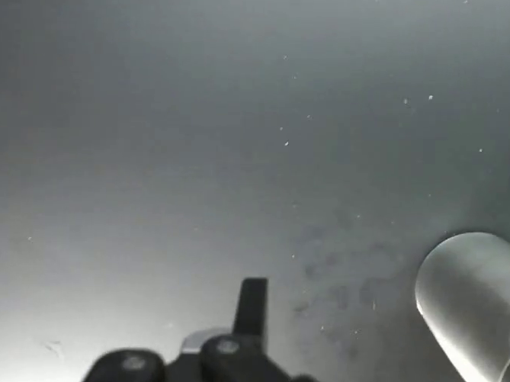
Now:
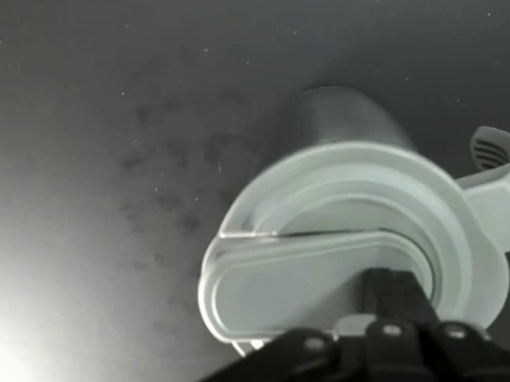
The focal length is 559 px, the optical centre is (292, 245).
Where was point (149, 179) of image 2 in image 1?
[315, 320]
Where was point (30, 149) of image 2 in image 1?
[219, 306]
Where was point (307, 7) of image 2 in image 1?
[439, 174]
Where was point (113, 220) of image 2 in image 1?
[287, 356]
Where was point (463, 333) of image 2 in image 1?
on the gripper
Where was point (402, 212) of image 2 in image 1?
out of view
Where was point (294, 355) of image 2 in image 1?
on the gripper
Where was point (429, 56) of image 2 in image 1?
out of view
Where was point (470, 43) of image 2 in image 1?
out of view
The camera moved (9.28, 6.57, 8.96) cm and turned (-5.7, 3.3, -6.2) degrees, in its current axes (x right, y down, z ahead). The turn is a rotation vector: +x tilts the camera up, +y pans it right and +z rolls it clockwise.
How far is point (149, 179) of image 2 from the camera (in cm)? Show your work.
Same point in image 1: (315, 320)
Lens distortion: small
With the camera's turn undone = (315, 320) rotated by (5.7, -3.3, 6.2) degrees = (278, 264)
Shift in x = 278 - 149 = 129 px
Pixels from centre = 278 - 292 = -14 px
Depth = (focal length * move right - pixels from centre * move ahead) / shift = (559 * 9.28 - (-14) * 8.96) / 129 = (5187.52 - (-125.44)) / 129 = 5312.96 / 129 = 41.2 cm
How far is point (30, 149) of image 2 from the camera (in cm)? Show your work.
Same point in image 1: (219, 306)
Lens distortion: small
With the camera's turn undone = (219, 306) rotated by (5.7, -3.3, 6.2) degrees = (183, 241)
Shift in x = 183 - 30 = 153 px
Pixels from centre = 183 - 292 = -109 px
Depth = (focal length * move right - pixels from centre * move ahead) / shift = (559 * 9.28 - (-109) * 8.96) / 153 = (5187.52 - (-976.64)) / 153 = 6164.16 / 153 = 40.3 cm
